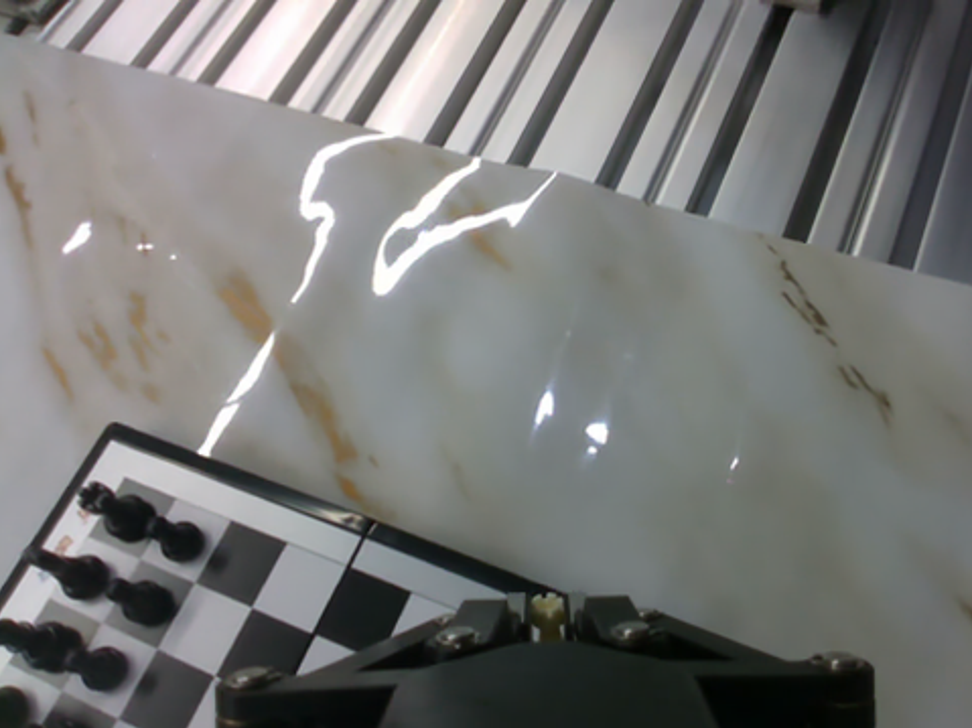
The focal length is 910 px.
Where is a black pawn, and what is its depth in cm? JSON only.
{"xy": [147, 605], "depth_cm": 29.2}
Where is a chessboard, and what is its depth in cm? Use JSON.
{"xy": [305, 580], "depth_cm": 29.5}
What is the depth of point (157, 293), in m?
0.37
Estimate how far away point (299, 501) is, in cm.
30.9
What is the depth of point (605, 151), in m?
0.39
